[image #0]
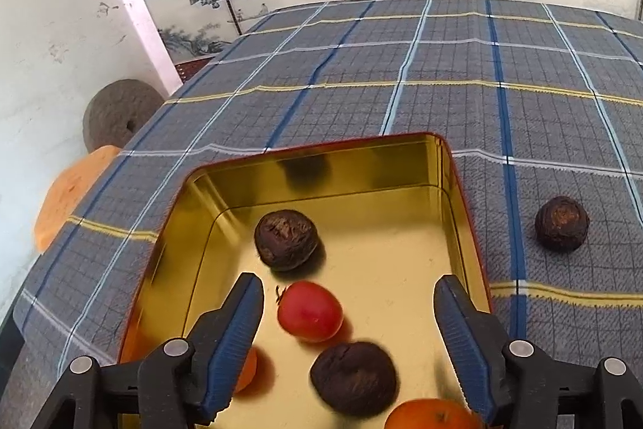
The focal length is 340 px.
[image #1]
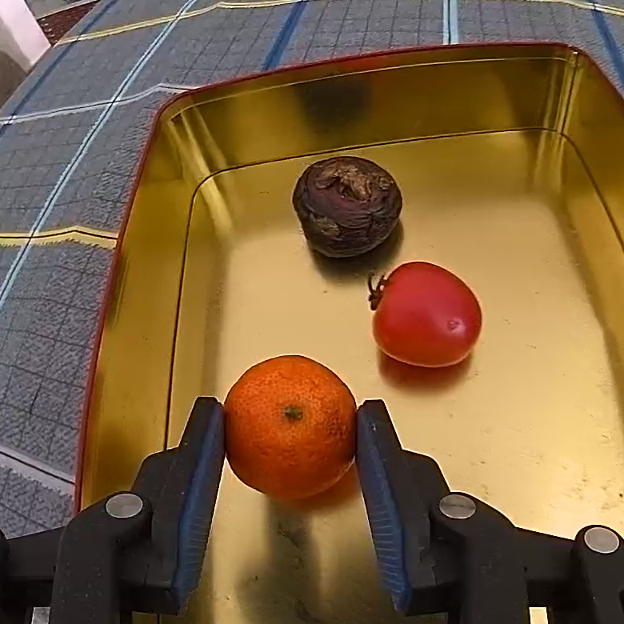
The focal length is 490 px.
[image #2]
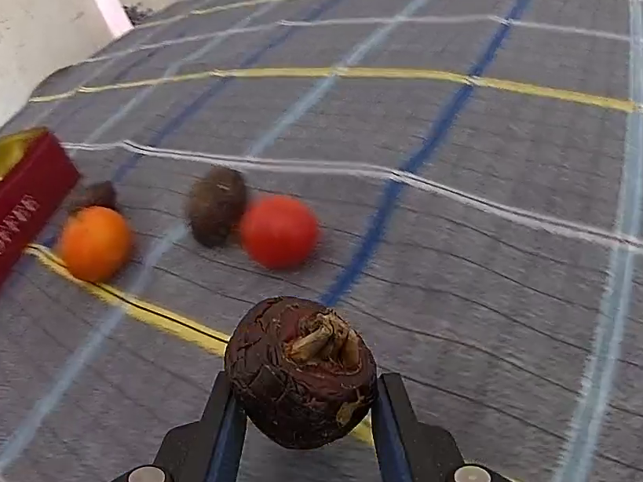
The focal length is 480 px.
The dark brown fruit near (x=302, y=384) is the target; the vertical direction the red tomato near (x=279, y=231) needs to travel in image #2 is down.
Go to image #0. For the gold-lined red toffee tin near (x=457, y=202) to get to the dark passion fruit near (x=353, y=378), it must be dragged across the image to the left.
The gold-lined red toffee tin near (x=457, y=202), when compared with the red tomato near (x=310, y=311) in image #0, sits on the right.
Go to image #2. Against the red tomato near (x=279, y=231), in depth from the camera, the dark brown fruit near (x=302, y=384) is closer.
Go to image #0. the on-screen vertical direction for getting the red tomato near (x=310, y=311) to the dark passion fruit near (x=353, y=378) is down
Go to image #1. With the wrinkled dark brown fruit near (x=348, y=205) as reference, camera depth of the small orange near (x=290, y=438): closer.
